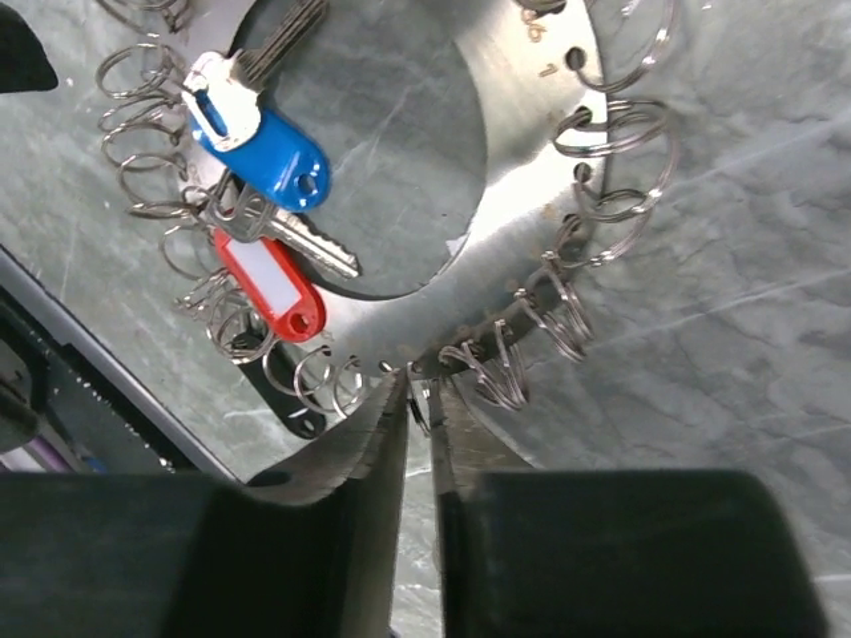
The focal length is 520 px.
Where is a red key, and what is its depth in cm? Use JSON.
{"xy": [261, 266], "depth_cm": 16.9}
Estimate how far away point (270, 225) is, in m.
0.168
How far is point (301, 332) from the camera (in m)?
0.172
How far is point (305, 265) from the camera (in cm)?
16.8
